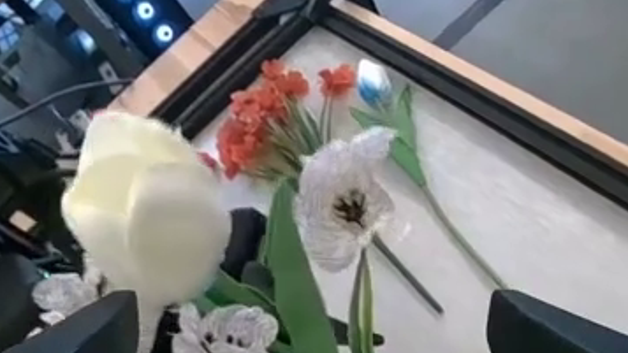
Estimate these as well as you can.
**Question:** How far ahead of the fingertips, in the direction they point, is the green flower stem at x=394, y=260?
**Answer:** ~32 centimeters

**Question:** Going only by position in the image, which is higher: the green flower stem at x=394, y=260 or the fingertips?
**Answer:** The green flower stem at x=394, y=260

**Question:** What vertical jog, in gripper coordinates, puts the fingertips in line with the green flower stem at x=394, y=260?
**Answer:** 13 centimeters down

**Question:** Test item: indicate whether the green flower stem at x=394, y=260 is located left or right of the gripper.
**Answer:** Right

